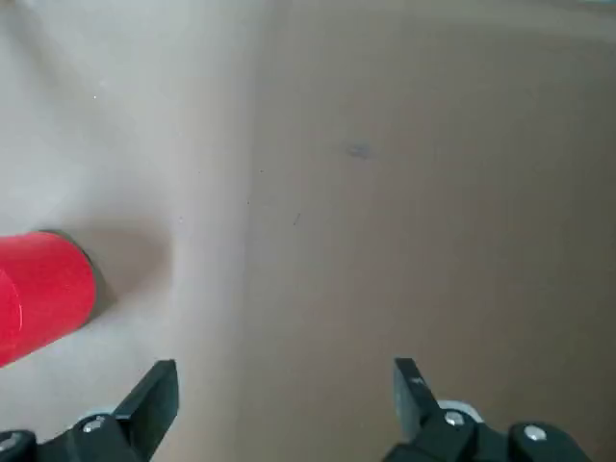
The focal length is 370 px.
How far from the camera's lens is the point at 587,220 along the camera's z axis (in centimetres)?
61.9

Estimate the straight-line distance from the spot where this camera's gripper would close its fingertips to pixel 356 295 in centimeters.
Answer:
49.0

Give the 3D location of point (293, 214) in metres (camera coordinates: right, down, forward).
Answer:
(-0.027, -0.031, 0.625)

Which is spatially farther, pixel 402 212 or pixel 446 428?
pixel 402 212

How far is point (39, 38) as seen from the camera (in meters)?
0.608

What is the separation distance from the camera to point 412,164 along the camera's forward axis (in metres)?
0.615

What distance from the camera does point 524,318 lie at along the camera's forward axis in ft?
2.079

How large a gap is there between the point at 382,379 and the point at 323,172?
371 mm

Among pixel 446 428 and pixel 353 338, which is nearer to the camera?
pixel 446 428

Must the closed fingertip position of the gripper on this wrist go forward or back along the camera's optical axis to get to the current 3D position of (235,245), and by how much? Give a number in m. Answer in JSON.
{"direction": "forward", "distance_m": 0.475}

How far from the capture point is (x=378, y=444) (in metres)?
0.655

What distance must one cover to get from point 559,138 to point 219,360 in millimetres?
683

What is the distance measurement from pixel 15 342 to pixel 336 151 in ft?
1.720

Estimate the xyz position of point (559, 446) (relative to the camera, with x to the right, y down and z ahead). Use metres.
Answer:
(0.058, 0.049, 0.085)

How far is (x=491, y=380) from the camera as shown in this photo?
2.111 ft

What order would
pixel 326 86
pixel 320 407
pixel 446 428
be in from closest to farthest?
1. pixel 446 428
2. pixel 326 86
3. pixel 320 407

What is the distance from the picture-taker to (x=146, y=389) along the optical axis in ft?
0.394

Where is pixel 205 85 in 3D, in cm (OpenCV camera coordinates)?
(-17.0, -24.2, 61.0)

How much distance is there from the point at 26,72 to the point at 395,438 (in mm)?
884

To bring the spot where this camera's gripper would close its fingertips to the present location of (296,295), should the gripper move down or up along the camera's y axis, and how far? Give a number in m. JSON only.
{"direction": "down", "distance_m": 0.053}

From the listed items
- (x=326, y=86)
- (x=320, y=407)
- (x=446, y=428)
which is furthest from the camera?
(x=320, y=407)

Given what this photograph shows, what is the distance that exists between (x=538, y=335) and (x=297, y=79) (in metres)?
0.595

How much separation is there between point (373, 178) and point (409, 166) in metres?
0.062

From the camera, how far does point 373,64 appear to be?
60.3 cm

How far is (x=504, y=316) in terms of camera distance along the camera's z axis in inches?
24.95

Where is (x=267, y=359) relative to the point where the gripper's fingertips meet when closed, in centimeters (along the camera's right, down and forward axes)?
(-6.5, 16.6, 49.0)
